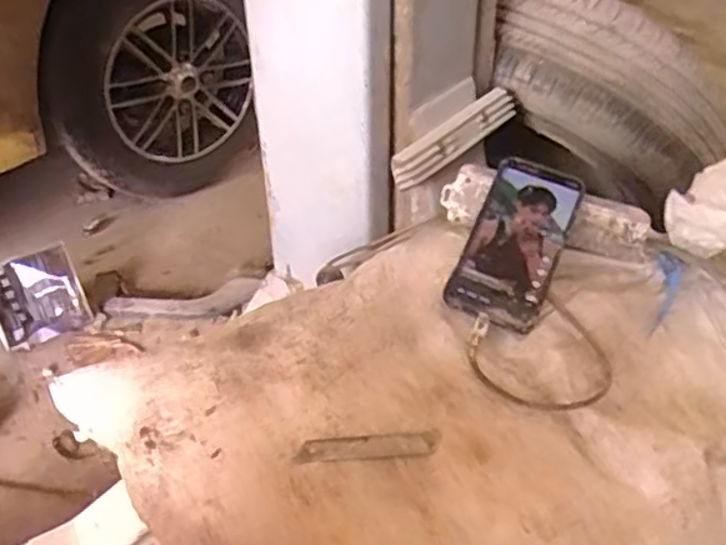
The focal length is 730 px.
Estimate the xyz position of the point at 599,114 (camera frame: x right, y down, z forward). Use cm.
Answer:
(31.5, -21.1, 98.6)

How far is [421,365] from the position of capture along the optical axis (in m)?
0.55

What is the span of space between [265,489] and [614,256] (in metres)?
0.38

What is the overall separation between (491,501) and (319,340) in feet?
0.65

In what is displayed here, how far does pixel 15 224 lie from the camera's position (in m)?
1.55

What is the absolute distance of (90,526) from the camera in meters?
0.81

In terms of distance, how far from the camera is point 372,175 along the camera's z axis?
872 mm

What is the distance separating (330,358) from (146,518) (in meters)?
0.18

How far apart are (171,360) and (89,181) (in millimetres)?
1113

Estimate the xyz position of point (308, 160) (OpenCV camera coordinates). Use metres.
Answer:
(-0.070, -0.143, 0.924)

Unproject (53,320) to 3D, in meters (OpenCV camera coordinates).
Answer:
(-0.535, 0.083, 1.232)

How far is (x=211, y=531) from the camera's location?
47.9 cm

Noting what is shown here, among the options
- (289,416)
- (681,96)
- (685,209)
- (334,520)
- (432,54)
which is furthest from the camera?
(681,96)

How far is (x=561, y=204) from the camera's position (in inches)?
24.76

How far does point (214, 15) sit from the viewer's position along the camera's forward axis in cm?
150.1

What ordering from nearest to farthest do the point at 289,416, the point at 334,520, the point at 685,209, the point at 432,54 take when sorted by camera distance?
the point at 334,520, the point at 289,416, the point at 685,209, the point at 432,54

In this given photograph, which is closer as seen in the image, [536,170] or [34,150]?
[536,170]

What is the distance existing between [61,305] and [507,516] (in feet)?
3.25

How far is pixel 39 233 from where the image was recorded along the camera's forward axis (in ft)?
5.22

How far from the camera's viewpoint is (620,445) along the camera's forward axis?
19.10 inches

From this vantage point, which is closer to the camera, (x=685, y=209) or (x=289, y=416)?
(x=289, y=416)

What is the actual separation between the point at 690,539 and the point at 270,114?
2.255 ft

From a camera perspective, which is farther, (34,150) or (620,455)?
(34,150)
